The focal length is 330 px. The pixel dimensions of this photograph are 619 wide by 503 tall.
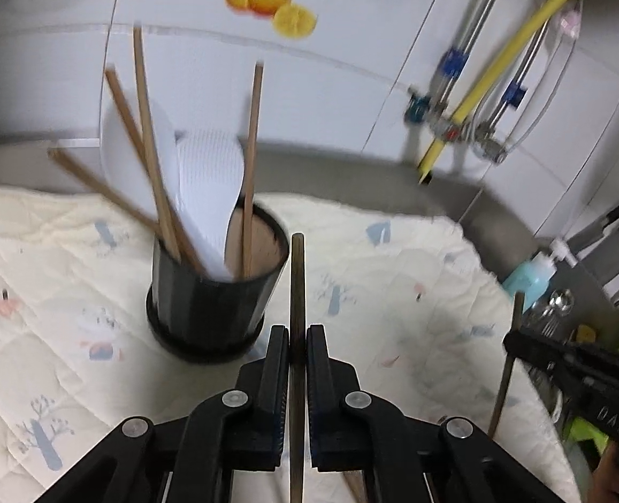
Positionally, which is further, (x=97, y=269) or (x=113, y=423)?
(x=97, y=269)

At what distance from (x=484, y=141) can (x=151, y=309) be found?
0.504 m

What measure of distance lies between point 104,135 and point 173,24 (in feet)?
0.497

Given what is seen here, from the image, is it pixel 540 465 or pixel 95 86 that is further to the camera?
pixel 540 465

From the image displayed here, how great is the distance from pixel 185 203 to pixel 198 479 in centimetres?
22.2

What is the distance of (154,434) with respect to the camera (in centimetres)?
6.8

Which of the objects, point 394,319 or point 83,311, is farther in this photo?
point 394,319

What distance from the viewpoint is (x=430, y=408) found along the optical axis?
0.313 m

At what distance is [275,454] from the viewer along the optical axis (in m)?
0.068

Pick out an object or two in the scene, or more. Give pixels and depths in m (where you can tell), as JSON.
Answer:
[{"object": "quilted cloth", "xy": [5, 304]}, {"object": "black holder", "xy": [214, 299], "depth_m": 0.214}, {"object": "yellow hose", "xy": [513, 53], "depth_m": 0.321}, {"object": "dark chopstick", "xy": [297, 283], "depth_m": 0.140}]

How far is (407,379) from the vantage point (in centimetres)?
33.3

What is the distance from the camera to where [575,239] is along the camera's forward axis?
0.596m

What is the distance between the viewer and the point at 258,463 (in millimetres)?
68

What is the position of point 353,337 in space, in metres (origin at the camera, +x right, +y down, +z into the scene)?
(0.049, 0.095, 0.353)

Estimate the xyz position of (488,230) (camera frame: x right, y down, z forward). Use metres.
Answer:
(0.355, -0.040, 0.584)

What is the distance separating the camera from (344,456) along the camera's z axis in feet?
0.219

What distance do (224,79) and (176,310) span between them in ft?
0.750

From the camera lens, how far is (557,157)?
449 millimetres
